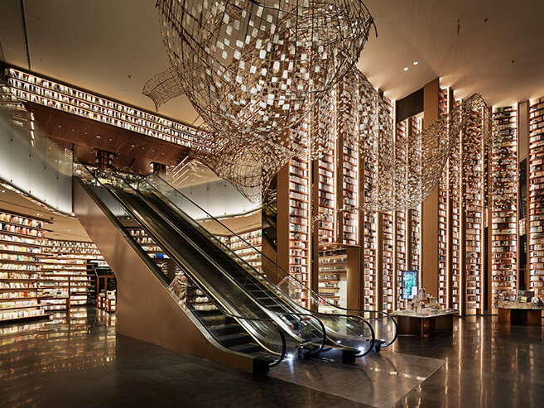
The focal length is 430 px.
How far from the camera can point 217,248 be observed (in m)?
9.27

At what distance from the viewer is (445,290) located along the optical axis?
46.3 feet

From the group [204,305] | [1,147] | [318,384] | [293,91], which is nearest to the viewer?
[293,91]

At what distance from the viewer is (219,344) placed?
6233 millimetres

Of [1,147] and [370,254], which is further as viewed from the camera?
[370,254]

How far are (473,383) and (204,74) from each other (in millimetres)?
4903

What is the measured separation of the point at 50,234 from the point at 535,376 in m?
17.6

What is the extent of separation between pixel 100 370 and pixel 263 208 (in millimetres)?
6590

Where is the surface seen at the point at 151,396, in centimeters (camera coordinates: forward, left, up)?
(454, 128, -203)

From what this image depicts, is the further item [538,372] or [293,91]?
[538,372]

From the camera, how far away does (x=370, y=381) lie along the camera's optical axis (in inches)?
209

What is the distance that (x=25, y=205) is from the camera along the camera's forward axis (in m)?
10.7

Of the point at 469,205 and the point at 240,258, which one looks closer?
the point at 240,258

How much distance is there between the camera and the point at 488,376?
557 cm

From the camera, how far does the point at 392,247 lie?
47.5 ft

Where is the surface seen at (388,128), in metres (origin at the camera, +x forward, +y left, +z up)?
(5.03, -1.38, 0.89)

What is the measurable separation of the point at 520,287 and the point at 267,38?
52.1 ft

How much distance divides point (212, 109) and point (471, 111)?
4225mm

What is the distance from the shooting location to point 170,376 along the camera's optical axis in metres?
5.28

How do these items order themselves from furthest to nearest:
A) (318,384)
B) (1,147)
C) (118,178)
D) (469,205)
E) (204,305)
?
(469,205) → (118,178) → (1,147) → (204,305) → (318,384)

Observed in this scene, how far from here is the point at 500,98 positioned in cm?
1497

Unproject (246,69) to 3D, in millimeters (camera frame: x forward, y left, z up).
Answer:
(2672, 160, 836)

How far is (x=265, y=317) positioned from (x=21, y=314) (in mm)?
7725
